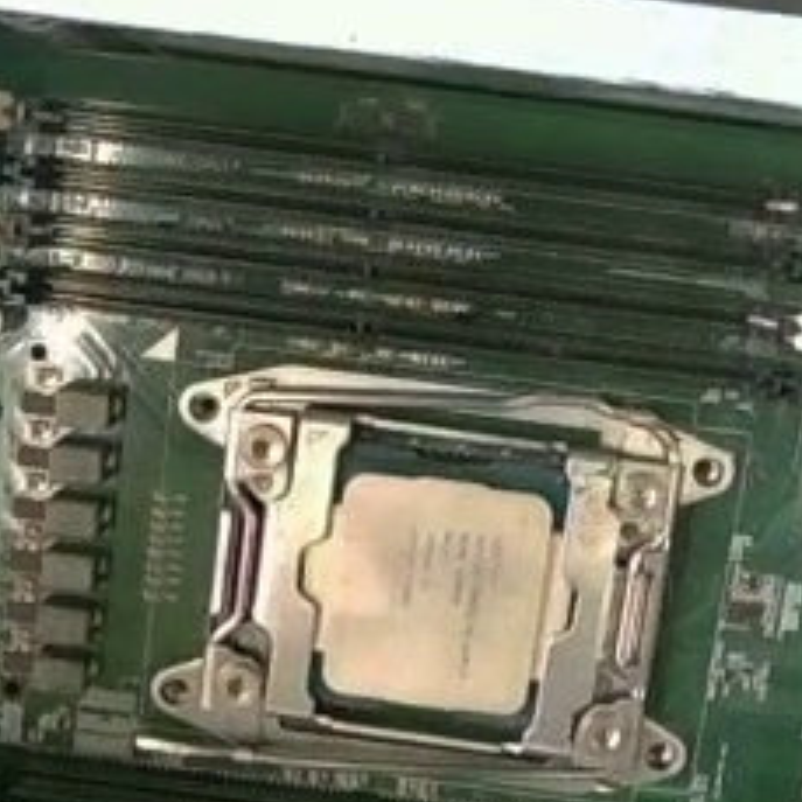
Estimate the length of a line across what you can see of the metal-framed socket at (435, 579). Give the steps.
True size ≈ 8.4 cm
Edge pixels: (217, 556), (663, 603)
Size in the image = sqrt((663 - 217)^2 + (603 - 556)^2) = 448 px
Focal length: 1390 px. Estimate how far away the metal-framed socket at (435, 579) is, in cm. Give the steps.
Distance from the camera = focal length * true size / size in the image = 1390 * 8.4 / 448 = 26.1 cm
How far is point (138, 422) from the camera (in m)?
0.264
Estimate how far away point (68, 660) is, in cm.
26.6
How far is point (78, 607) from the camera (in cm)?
26.5
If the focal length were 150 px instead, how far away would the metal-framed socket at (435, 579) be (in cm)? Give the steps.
Distance from the camera = focal length * true size / size in the image = 150 * 8.4 / 448 = 2.8 cm
